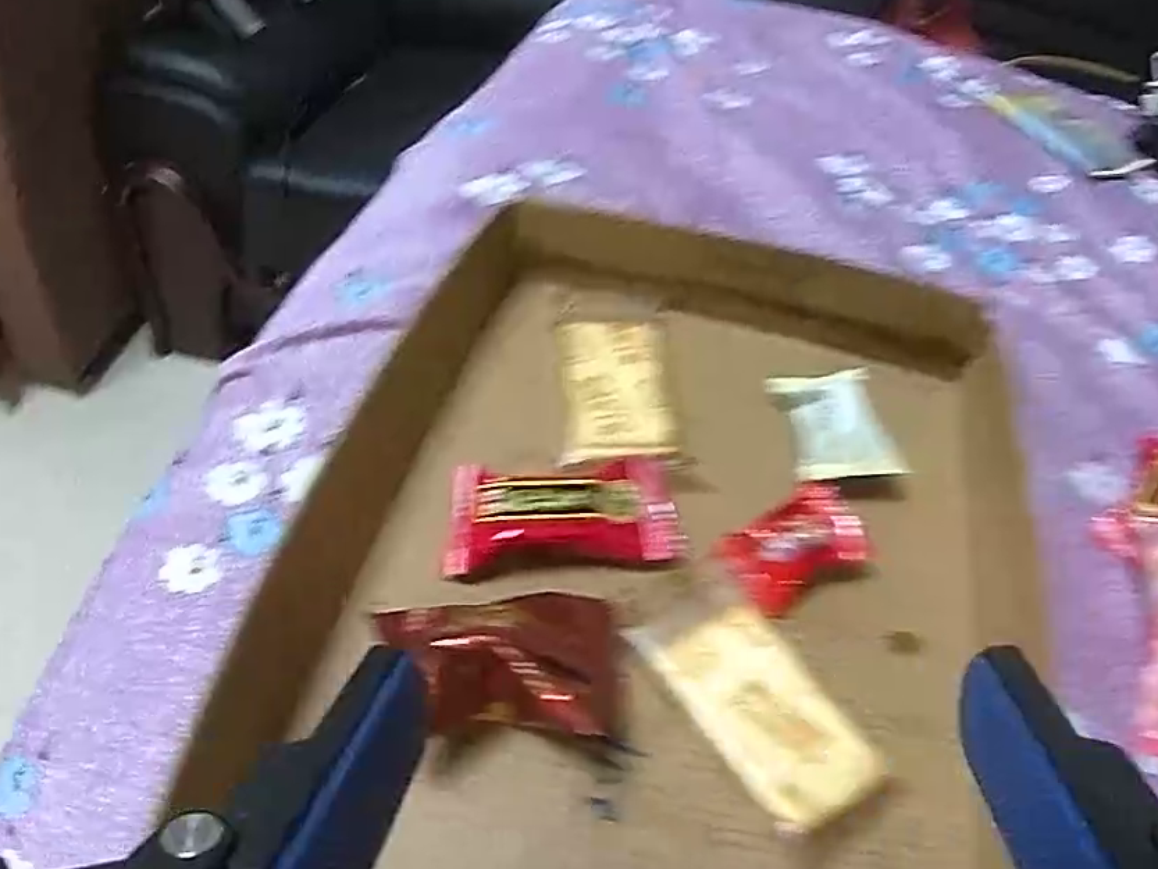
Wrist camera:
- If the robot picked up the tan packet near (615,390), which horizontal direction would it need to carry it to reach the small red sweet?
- right
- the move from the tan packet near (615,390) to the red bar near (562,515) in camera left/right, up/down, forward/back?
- 0.011 metres left, then 0.038 metres down, then 0.050 metres back
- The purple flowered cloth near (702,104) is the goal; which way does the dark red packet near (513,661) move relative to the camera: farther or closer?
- farther
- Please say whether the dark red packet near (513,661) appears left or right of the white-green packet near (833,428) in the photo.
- left
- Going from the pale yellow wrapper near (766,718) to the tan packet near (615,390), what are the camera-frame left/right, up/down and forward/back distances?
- 0.047 metres left, then 0.090 metres up, then 0.077 metres forward
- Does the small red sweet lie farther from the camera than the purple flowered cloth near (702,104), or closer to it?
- closer
